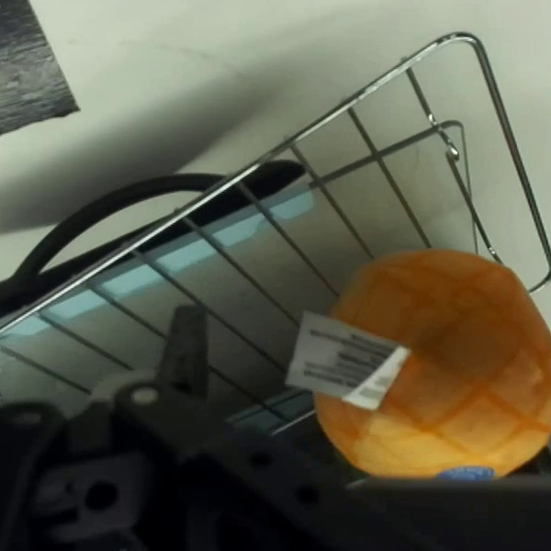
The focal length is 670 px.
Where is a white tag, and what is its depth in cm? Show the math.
Location: (348, 361)
Endpoints: (295, 347), (395, 378)
Apparent span = √((395 − 295)² + (378 − 347)²) = 105 px
True span ≈ 2.7 cm
Depth = focal length × true span / apparent span = 670 × 2.7 / 105 = 17.2 cm
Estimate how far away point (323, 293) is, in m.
0.34
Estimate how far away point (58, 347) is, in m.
0.25
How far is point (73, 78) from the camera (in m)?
0.23
